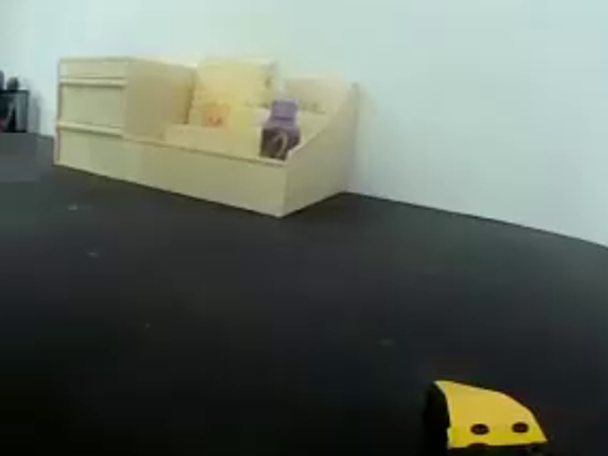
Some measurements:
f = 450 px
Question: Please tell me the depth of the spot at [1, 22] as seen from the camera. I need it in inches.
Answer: approx. 33in

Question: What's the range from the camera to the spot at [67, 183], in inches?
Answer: approx. 18in

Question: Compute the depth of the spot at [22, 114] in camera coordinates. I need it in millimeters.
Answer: approx. 798mm

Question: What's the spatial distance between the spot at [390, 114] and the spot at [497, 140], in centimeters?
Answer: approx. 15cm

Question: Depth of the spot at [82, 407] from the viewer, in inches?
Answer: approx. 5in

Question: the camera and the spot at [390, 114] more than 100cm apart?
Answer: nope

